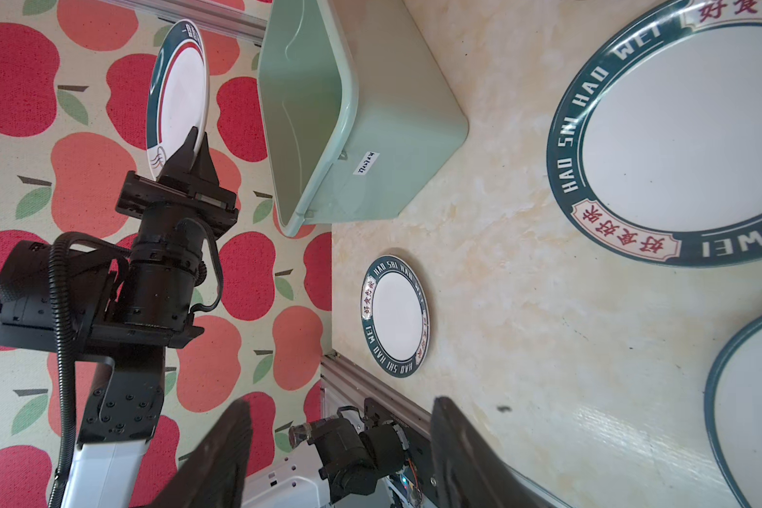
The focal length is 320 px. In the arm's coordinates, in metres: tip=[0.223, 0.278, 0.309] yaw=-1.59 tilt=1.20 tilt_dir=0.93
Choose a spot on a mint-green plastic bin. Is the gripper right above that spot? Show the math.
Mint-green plastic bin: at (355, 91)
Spot straight below the gripper: (717, 327)
Error right in the image: about -0.162 m
Error up in the image: about 0.194 m
Image right, in the arm's axes = (cos(yaw), sin(yaw)) = (cos(-1.59), sin(-1.59)) = (-0.019, -1.000)
Image up, in the arm's axes = (-sin(yaw), cos(yaw)) = (1.000, -0.019)
Move = error right * image right + error up * image up = -0.162 * (-0.019, -1.000) + 0.194 * (1.000, -0.019) = (0.197, 0.158) m
Target = tip + move = (0.223, 0.278) + (0.197, 0.158) = (0.420, 0.436) m
Distance to move = sqrt(0.197^2 + 0.158^2) = 0.253 m
Lined up (within 0.02 m)? 0.253 >= 0.02, so no
